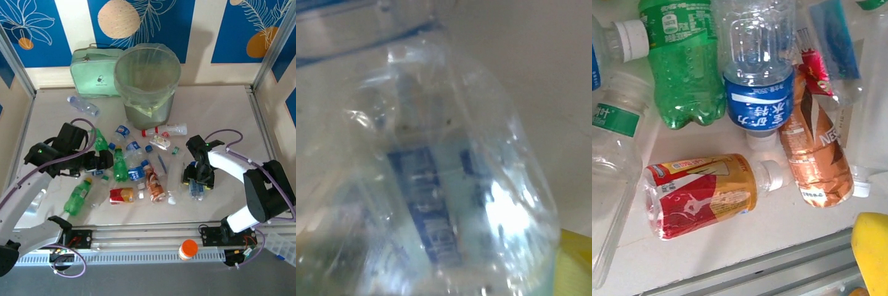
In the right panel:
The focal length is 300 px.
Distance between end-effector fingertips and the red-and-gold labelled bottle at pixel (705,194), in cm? The Euclidean distance from the gripper fingertips to the red-and-gold labelled bottle at pixel (705,194) is 15.4 centimeters.
